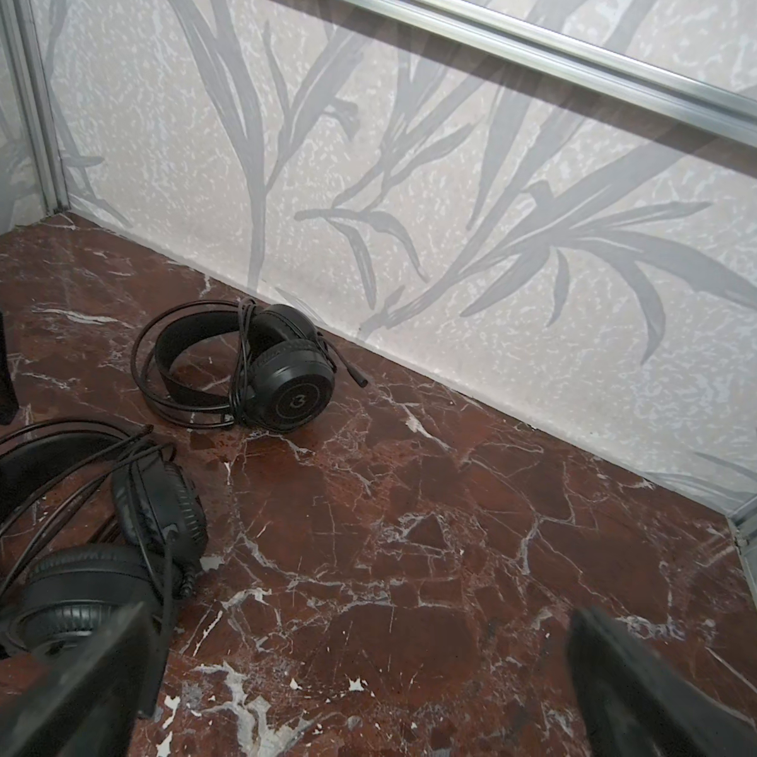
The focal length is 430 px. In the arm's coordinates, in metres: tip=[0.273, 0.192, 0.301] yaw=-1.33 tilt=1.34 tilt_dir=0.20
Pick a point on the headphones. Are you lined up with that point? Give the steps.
Headphones: at (283, 380)
Going straight down, the gripper lands: below the image
Error right in the image ≈ -0.034 m
Error up in the image ≈ 0.300 m
Image right, in the arm's axes = (cos(yaw), sin(yaw)) = (cos(-1.33), sin(-1.33)) = (0.238, -0.971)
Image up, in the arm's axes = (-sin(yaw), cos(yaw)) = (0.971, 0.238)
Move = error right * image right + error up * image up = -0.034 * (0.238, -0.971) + 0.300 * (0.971, 0.238) = (0.283, 0.104) m
Goal = tip + move = (0.273, 0.192) + (0.283, 0.104) = (0.556, 0.296) m
Length of the move = sqrt(0.283^2 + 0.104^2) = 0.302 m
Lined up (within 0.02 m)? 0.302 >= 0.02, so no
